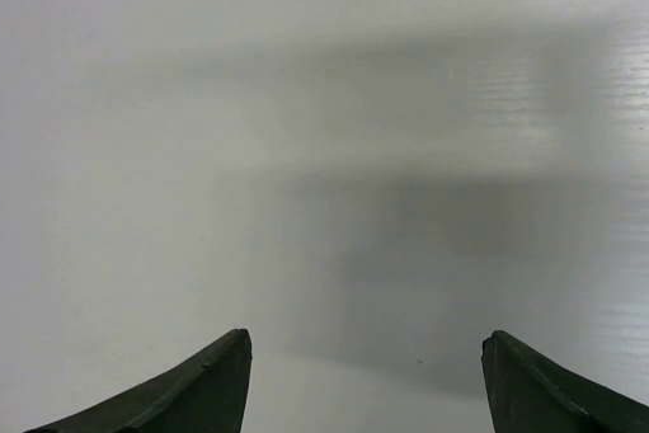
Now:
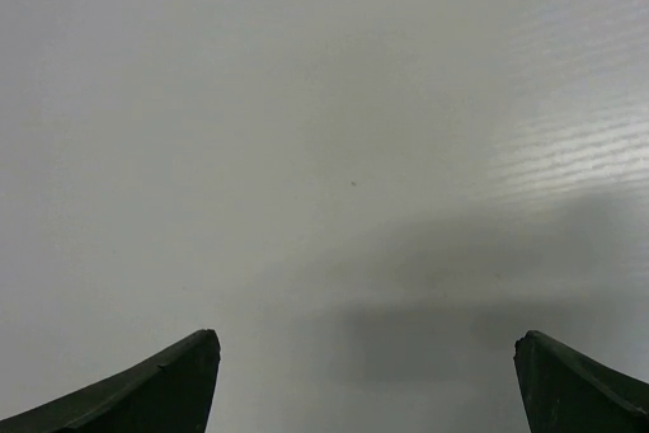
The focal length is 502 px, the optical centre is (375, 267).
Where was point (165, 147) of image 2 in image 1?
[212, 271]
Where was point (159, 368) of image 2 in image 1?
on the gripper
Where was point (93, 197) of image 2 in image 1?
[127, 293]
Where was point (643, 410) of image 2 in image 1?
on the gripper
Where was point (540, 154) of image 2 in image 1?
hidden
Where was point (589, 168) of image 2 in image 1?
out of view
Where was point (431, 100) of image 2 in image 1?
[514, 314]
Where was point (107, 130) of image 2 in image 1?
[143, 233]
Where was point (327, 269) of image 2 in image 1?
[382, 428]
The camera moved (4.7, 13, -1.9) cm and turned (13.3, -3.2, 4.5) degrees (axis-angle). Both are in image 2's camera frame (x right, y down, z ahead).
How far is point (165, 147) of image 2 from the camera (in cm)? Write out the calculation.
Match in image 1: (212, 271)
Lens distortion: small
With the camera's turn undone = (212, 271) rotated by (-13.3, 3.2, -4.5) degrees = (243, 401)
Shift in y = 401 - 147 = 254 px
Pixels from centre = 401 - 267 = 134 px
Depth = (focal length * move down - pixels from centre * move ahead) / shift = (502 * 13 - 134 * (-1.9)) / 254 = (6526 - (-254.6)) / 254 = 6780.6 / 254 = 26.7 cm
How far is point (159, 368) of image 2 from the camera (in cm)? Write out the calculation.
Match in image 1: it moves with the camera, so can't triangulate
Depth ≈ 10.9 cm
